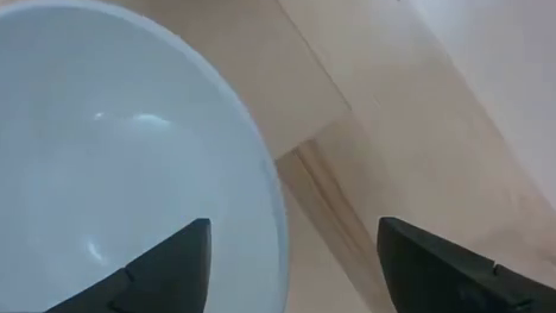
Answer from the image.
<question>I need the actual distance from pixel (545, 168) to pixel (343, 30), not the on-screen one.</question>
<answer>About 10 cm.</answer>
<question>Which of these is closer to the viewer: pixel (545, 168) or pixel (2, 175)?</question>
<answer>Pixel (2, 175).</answer>
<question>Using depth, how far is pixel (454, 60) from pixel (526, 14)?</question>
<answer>About 3 cm.</answer>
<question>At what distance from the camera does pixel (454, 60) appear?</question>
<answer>About 16 cm.</answer>
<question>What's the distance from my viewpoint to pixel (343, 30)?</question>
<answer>About 17 cm.</answer>
